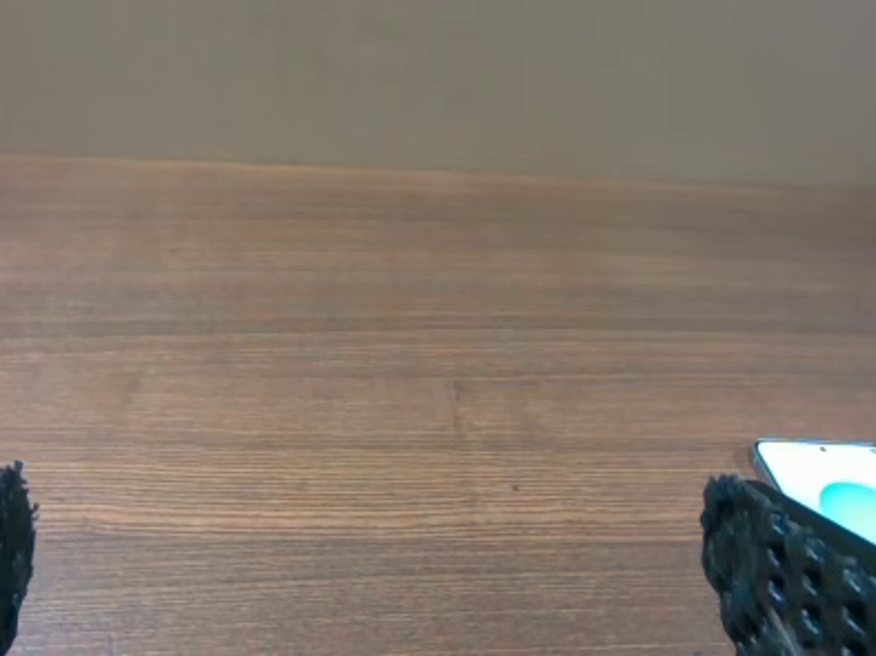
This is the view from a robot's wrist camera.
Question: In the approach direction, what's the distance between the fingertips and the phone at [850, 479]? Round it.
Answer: 0.19 m.

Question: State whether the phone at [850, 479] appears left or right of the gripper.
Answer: Right, no doubt.

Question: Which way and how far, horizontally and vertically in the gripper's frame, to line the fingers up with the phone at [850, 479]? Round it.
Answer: It's 0.22 m right and 0.17 m down in the gripper's frame.

